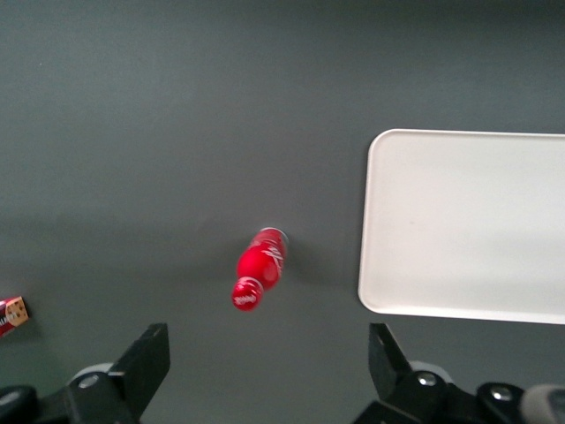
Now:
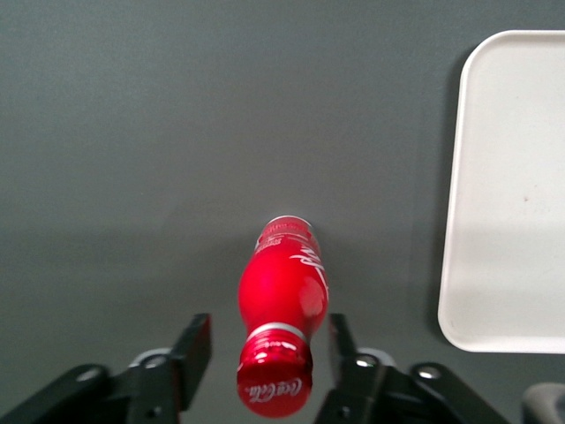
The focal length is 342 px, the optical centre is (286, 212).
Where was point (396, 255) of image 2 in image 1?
[333, 253]
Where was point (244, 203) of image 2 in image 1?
[245, 220]
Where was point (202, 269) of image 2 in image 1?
[220, 256]
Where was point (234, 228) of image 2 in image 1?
[239, 233]
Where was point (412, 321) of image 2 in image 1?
[343, 293]
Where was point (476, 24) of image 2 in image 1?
[378, 123]
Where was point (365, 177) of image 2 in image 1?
[315, 207]
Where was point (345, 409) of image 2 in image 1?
on the gripper
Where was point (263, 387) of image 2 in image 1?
[240, 297]
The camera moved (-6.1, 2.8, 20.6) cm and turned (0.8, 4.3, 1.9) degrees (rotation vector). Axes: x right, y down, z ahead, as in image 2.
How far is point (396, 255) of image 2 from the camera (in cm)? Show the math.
In image 1: (333, 253)
Lens distortion: small
Corrected for the turn = (333, 253) rotated by (-0.8, -4.3, -1.9) degrees = (309, 256)
Disparity in x = 309 - 396 = -87 px
Pixels from centre = 309 - 286 = 23 px
Depth = (focal length * move right - pixels from centre * move ahead) / disparity = (342 * (-6.1) - 23 * 20.6) / (-87) = (-2086.2 - 473.8) / (-87) = -2560 / (-87) = 29.4 cm
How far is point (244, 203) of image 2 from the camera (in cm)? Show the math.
In image 1: (245, 220)
Lens distortion: small
Corrected for the turn = (245, 220) rotated by (-0.8, -4.3, -1.9) degrees = (219, 227)
Disparity in x = 219 - 244 = -25 px
Pixels from centre = 219 - 286 = -67 px
Depth = (focal length * move right - pixels from centre * move ahead) / disparity = (342 * (-6.1) - (-67) * 20.6) / (-25) = (-2086.2 - (-1380.2)) / (-25) = -706 / (-25) = 28.2 cm
